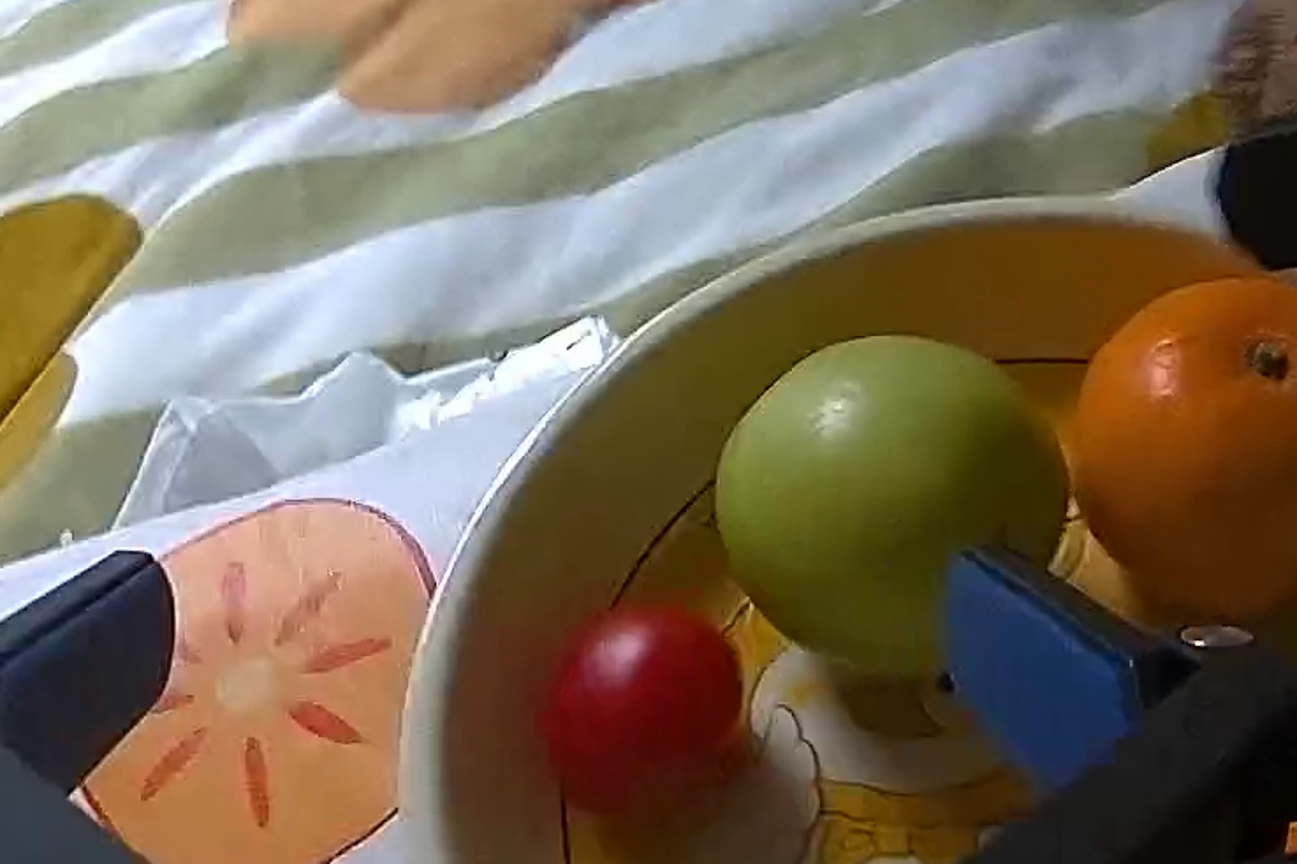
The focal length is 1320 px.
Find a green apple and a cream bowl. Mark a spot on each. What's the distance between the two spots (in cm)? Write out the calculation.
Green apple: at (891, 502), depth: about 18.3 cm
Cream bowl: at (468, 599), depth: about 20.3 cm
Difference in the image plane: about 6.5 cm
Depth difference = 20.3 - 18.3 = 2.0 cm
Distance = sqrt(difference in the image plane^2 + depth difference^2) = sqrt(6.5^2 + 2.0^2) = 6.8 cm
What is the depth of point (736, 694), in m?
0.193
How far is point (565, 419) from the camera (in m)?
0.223
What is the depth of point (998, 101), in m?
0.567
